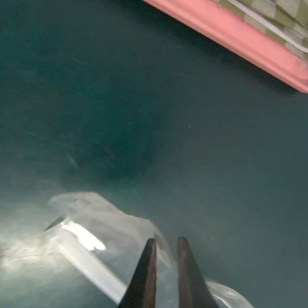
remaining end effector advance to the green checked cloth at (299,23) (cm):
12
fingertip approach offset of the pink tray at (245,40) (cm):
9
shift to point the gripper at the green checked cloth at (299,23) (cm; use signs: + is left and down):
(-11, -11)
jaw alignment to the pink tray at (245,40) (cm; use signs: + is left and down):
(-6, -10)
